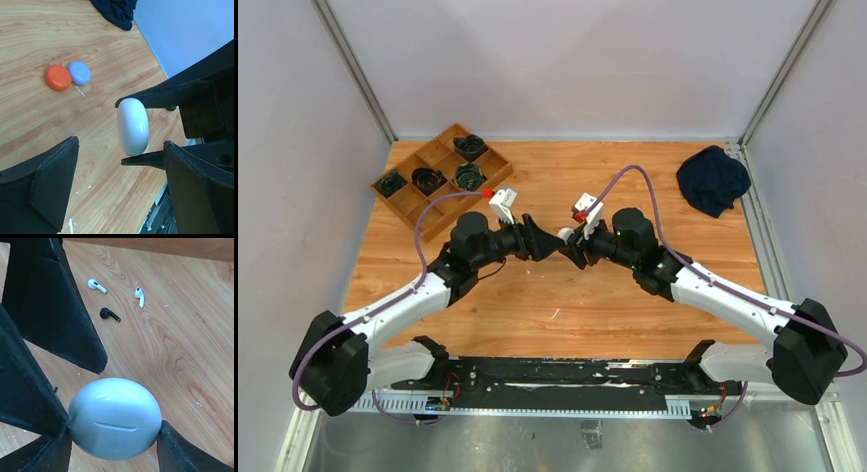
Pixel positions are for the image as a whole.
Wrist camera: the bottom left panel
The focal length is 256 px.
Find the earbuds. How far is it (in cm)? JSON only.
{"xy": [138, 296], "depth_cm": 39.9}
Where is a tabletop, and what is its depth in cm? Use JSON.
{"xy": [227, 349], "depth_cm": 37.5}
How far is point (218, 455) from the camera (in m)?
0.321
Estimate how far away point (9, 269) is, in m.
0.150
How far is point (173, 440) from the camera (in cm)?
11.2
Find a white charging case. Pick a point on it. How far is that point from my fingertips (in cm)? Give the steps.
Where the fingertips would meet: at (114, 426), depth ≈ 14.9 cm
White charging case: at (115, 418), depth ≈ 11.9 cm
Ahead = object depth − fingertip depth = 11.9 − 14.9 = -3.0 cm
Right of the fingertips ≈ 0.2 cm
Down from the fingertips ≈ -0.8 cm
Total distance = √(ahead² + right² + down²) = √((-3.0)² + 0.2² + (-0.8)²) = 3.1 cm
